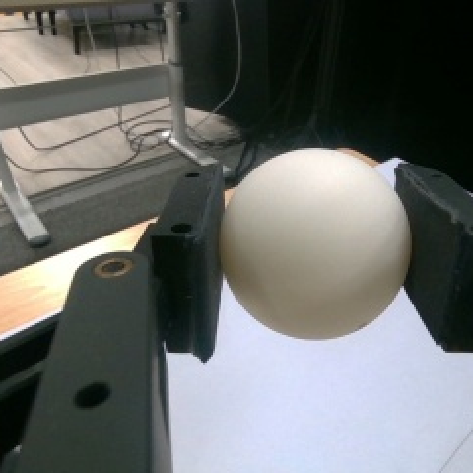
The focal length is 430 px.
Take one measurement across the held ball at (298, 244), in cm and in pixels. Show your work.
True size ≈ 4.5 cm
Opposite edges: (221, 244), (410, 244)
Apparent size = 410 - 221 = 189 px
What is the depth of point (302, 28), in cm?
161.7
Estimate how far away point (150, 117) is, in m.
2.40
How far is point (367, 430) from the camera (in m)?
0.31
